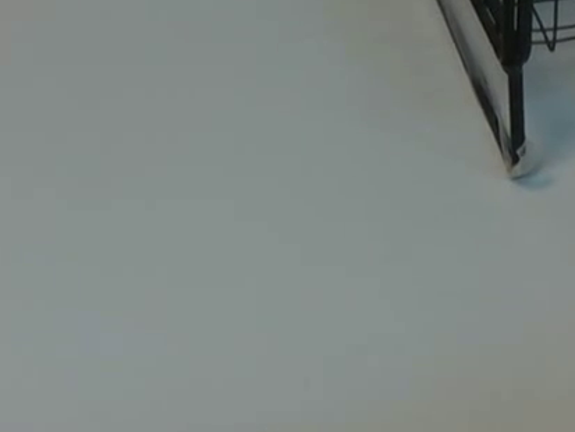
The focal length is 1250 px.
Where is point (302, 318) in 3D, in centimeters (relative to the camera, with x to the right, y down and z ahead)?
(0.4, 2.7, 32.6)

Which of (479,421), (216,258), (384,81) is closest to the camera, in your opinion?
(479,421)

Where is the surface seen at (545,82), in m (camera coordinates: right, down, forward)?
(0.079, -0.041, 0.393)

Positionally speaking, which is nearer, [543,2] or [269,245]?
[269,245]

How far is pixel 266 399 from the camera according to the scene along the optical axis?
1.006ft

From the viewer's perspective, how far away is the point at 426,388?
12.05 inches

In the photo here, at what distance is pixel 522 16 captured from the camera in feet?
1.07

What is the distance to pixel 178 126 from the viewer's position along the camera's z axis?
0.39 m

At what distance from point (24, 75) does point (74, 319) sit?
0.12m

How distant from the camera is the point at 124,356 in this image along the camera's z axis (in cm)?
32.2

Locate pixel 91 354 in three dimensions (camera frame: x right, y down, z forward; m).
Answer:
(-0.051, 0.036, 0.323)

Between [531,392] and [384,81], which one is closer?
[531,392]

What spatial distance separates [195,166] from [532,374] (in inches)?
4.87

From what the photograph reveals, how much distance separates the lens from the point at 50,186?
0.38 m

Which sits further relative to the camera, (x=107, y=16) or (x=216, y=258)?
(x=107, y=16)

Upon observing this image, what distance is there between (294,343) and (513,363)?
2.13 inches

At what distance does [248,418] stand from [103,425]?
0.117 ft

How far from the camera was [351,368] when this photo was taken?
312 millimetres

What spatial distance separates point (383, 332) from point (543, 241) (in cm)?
5.4

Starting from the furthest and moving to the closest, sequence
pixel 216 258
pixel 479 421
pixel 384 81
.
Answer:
1. pixel 384 81
2. pixel 216 258
3. pixel 479 421

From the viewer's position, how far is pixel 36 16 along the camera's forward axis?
0.45 metres

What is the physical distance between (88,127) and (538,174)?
5.49 inches

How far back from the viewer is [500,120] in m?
0.37
